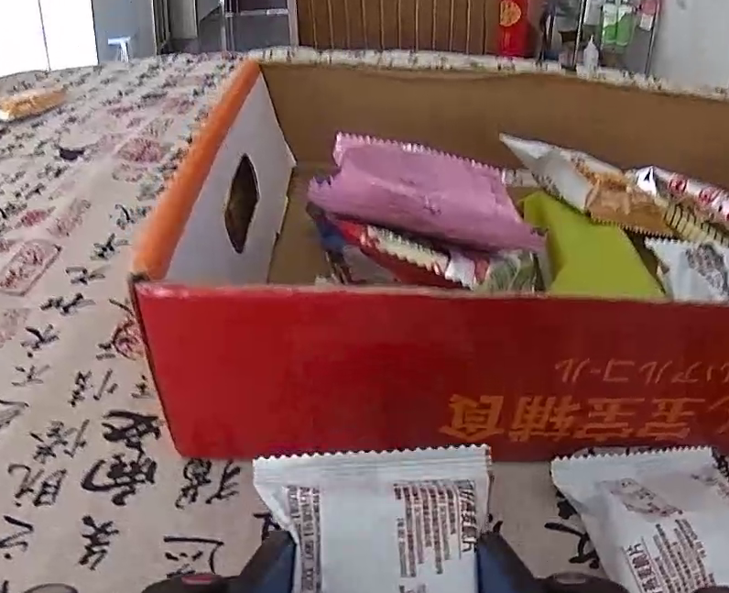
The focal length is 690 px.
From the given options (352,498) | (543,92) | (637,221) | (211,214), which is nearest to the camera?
(352,498)

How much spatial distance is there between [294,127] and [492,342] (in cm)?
23.9

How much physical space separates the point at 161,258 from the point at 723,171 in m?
0.353

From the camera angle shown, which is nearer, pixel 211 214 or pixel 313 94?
pixel 211 214

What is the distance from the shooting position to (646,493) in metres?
0.187

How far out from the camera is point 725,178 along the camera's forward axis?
39.2 centimetres

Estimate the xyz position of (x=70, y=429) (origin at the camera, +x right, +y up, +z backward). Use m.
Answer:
(-0.106, -0.045, -0.227)

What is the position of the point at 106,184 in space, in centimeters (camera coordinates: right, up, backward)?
(-15.5, 7.0, -39.2)

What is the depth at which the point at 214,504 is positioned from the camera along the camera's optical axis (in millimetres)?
202

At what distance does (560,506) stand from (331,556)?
0.089 meters

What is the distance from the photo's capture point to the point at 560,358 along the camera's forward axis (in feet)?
0.613

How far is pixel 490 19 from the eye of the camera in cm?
116.5

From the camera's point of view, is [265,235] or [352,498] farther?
[265,235]

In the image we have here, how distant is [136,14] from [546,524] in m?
3.339

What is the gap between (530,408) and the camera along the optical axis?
199 mm

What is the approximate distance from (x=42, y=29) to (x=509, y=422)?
9.437ft

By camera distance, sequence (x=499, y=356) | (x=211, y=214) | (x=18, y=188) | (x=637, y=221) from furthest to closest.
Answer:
1. (x=18, y=188)
2. (x=637, y=221)
3. (x=211, y=214)
4. (x=499, y=356)

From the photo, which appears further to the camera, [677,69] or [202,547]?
[677,69]

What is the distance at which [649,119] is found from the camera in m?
0.372

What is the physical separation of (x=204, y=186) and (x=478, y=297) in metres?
0.117

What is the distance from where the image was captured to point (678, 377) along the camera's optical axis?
0.191 m

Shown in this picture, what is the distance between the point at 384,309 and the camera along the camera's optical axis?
0.176 meters

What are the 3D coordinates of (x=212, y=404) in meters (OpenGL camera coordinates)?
(-0.046, -0.032, -0.200)
